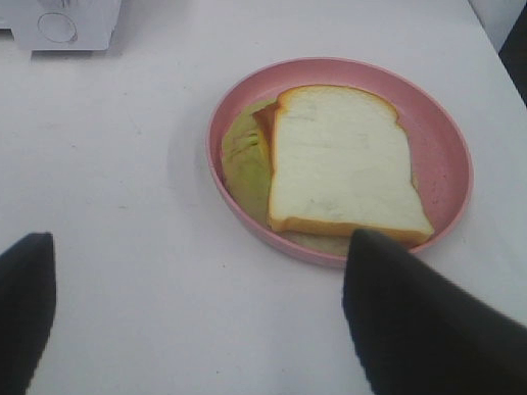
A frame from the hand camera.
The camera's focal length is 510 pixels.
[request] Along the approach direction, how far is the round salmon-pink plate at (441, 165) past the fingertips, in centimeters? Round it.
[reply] 28 cm
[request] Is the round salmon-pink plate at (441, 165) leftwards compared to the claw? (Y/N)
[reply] N
